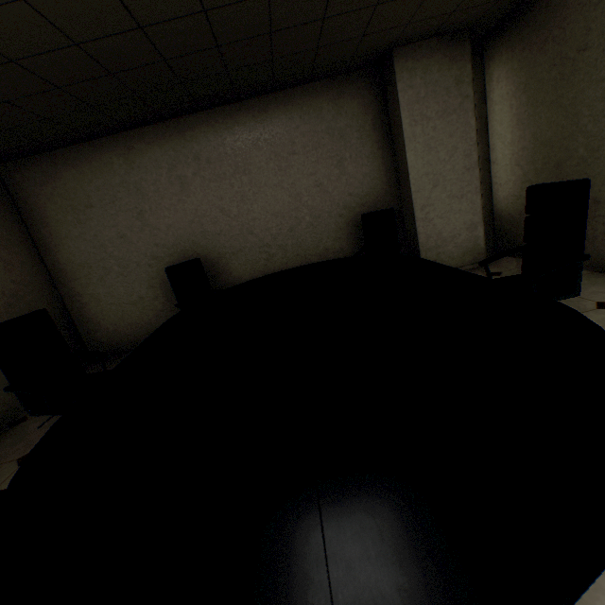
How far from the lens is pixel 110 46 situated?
2404 millimetres

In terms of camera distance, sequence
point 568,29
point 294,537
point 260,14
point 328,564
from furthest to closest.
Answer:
point 568,29 > point 260,14 > point 294,537 > point 328,564

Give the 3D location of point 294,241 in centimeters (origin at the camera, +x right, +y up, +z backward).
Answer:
(-12, 94, -467)

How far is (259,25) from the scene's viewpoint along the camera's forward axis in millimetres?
2615

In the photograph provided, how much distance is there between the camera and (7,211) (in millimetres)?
4098

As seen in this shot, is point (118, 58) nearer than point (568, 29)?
Yes

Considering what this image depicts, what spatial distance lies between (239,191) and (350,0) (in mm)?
2455

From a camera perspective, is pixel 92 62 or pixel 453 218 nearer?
pixel 92 62

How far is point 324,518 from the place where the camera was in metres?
0.70

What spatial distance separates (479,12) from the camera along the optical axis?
11.1 feet

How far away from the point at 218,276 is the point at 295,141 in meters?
2.28

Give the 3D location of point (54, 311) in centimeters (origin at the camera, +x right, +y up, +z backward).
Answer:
(-364, -13, -444)

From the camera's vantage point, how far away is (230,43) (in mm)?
2760

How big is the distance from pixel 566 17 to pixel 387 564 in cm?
479

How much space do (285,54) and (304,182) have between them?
1.54m

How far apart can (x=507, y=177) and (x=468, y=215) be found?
73 centimetres

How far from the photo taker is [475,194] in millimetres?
4273

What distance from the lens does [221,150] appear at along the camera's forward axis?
4258mm

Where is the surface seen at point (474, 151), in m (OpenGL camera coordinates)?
(2.34, 2.05, -4.12)

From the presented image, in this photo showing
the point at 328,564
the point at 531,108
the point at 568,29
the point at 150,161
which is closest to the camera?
the point at 328,564

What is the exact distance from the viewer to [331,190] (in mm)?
4504

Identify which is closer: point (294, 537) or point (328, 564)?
point (328, 564)

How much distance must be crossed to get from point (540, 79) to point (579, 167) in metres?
1.13
